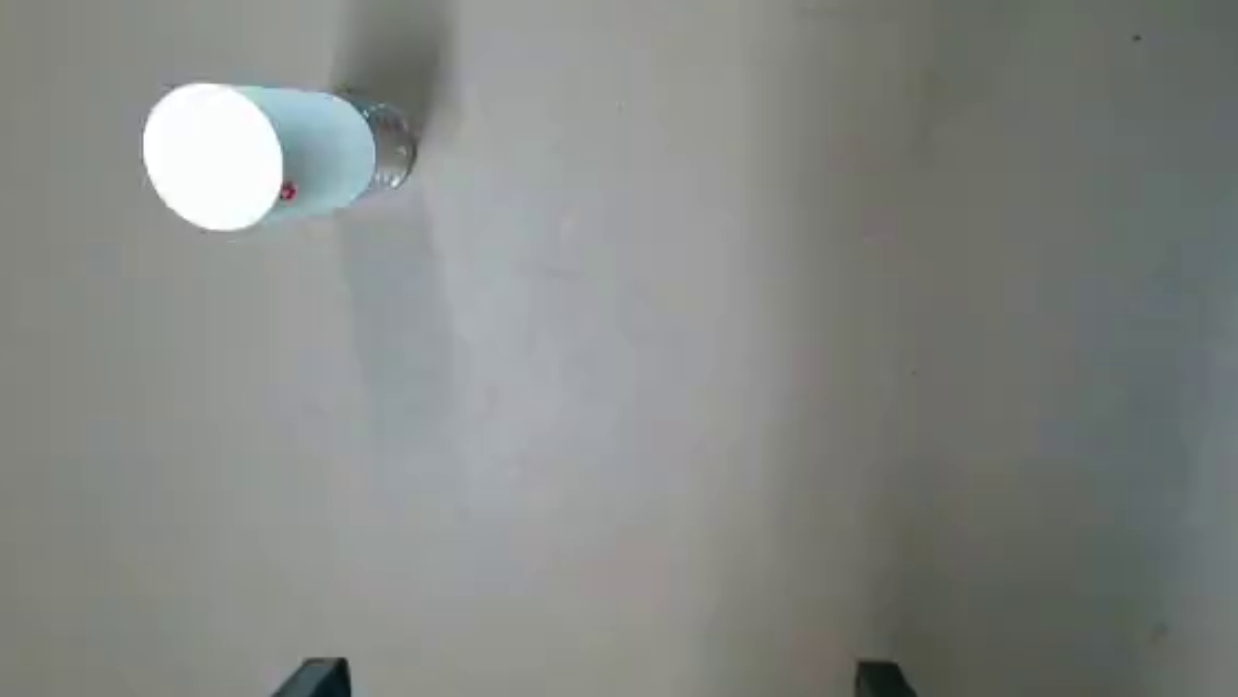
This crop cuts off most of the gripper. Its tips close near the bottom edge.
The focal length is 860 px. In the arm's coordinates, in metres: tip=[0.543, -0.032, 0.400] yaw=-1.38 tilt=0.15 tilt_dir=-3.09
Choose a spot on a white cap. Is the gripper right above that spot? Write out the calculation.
White cap: pixel (212, 151)
Spot straight below the gripper: (665, 305)
Offset right in the image ≈ -0.182 m
Offset up in the image ≈ 0.095 m
Image right, in the arm's axes = (cos(yaw), sin(yaw)) = (cos(-1.38), sin(-1.38)) = (0.190, -0.982)
Image up, in the arm's axes = (-sin(yaw), cos(yaw)) = (0.982, 0.190)
Move = offset right × image right + offset up × image up = -0.182 × (0.190, -0.982) + 0.095 × (0.982, 0.190) = (0.059, 0.197) m
Goal = tip + move = (0.543, -0.032) + (0.059, 0.197) = (0.602, 0.165) m
Length of the move = √(0.059² + 0.197²) = 0.206 m
Lined up (within 0.02 m)? 0.206 ≥ 0.02, so no
